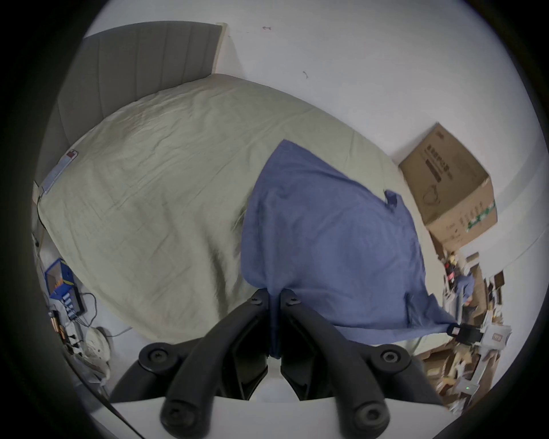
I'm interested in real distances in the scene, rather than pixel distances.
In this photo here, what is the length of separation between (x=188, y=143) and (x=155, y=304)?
0.34 m

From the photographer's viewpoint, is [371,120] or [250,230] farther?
[371,120]

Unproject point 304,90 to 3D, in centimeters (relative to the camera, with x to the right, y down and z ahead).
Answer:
(18.6, -80.2, 78.3)

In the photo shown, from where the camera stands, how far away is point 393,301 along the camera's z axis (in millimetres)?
289

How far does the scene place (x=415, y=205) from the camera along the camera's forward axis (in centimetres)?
69.0

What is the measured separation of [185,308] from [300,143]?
0.52m

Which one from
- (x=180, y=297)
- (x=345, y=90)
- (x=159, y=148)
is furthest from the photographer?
(x=345, y=90)

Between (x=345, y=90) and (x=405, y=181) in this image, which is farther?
(x=405, y=181)

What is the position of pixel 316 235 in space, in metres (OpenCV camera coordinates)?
(0.079, 0.029, 0.303)

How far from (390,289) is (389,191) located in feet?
1.43

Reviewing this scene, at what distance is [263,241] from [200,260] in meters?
0.10

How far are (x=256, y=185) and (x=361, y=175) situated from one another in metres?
0.43

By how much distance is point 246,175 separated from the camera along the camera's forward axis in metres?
0.33

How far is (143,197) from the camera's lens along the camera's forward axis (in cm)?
22.3

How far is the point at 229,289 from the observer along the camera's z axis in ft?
0.69

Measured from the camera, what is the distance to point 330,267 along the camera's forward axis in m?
0.28

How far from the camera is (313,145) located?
507 millimetres

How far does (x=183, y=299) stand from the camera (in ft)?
0.59

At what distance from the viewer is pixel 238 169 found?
33.1 centimetres

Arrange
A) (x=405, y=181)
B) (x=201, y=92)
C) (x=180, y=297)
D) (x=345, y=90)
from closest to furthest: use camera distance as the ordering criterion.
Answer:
(x=180, y=297) → (x=201, y=92) → (x=345, y=90) → (x=405, y=181)

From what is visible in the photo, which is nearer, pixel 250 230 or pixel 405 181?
pixel 250 230

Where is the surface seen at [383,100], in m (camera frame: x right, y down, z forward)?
(0.676, -0.745, 0.677)

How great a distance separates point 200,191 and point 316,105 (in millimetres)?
975
